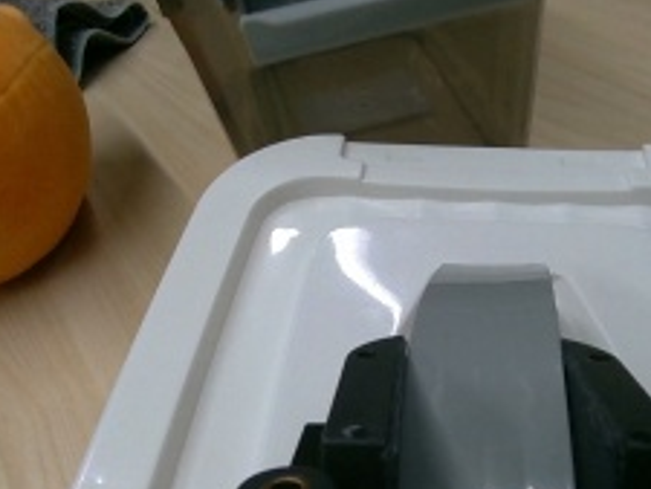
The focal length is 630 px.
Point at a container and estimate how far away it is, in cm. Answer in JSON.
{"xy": [374, 67], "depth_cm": 22.9}
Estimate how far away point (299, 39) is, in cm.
18.6
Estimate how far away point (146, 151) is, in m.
0.354
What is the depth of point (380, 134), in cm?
25.7
